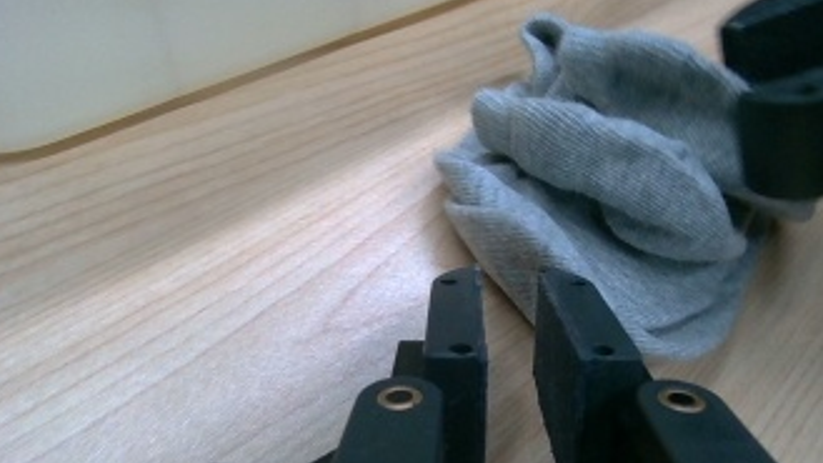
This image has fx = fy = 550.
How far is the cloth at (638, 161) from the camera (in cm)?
10.1
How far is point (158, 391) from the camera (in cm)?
10.3
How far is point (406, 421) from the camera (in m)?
0.065
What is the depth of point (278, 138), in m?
0.145
